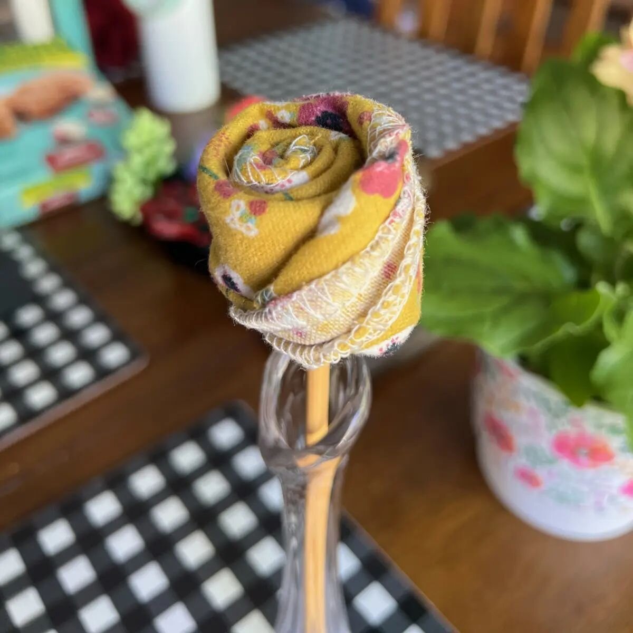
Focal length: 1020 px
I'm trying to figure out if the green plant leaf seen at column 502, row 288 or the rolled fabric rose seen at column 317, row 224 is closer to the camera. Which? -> Pretty sure it's the rolled fabric rose.
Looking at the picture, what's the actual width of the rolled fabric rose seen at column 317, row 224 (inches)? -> roughly 2 inches
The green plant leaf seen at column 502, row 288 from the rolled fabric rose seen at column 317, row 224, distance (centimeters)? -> That's roughly 11 centimeters.
